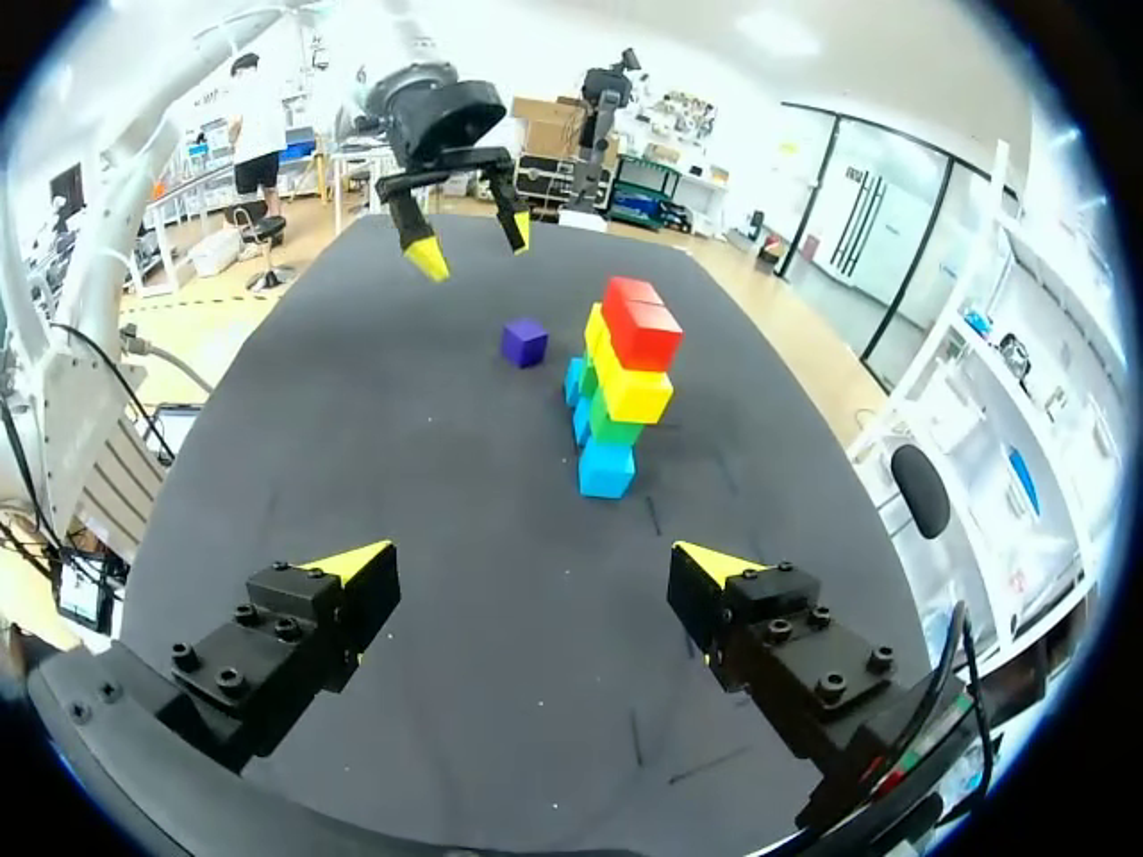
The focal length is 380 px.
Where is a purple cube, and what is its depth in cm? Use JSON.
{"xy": [525, 338], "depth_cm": 32.5}
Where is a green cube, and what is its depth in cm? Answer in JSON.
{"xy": [604, 429], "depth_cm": 23.5}
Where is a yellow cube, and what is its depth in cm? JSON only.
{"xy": [636, 397], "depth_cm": 21.1}
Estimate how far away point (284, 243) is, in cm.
225.6
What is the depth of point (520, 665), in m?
0.169
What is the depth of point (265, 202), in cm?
139.3
